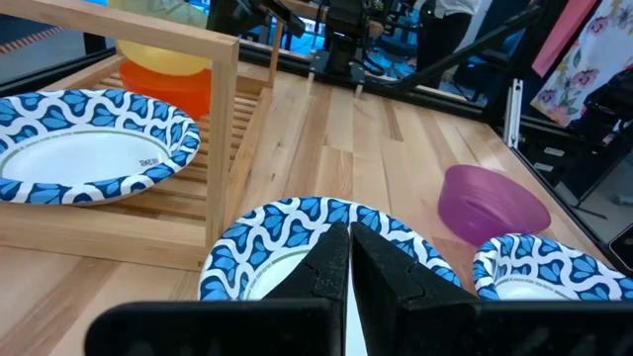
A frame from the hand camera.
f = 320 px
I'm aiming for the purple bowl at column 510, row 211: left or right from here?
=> Right, judging by the image.
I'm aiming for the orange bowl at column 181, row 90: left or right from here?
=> Left, judging by the image.
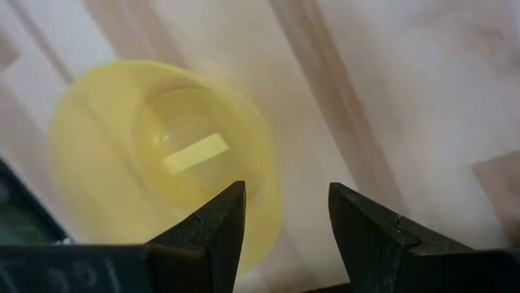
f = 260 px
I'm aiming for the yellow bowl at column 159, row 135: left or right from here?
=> Left, judging by the image.
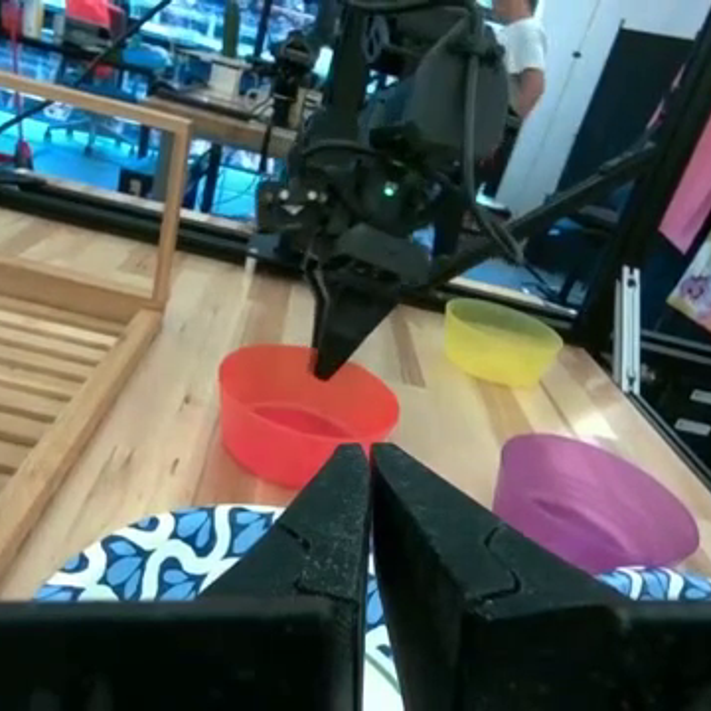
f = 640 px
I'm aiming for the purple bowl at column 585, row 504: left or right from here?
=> Right, judging by the image.
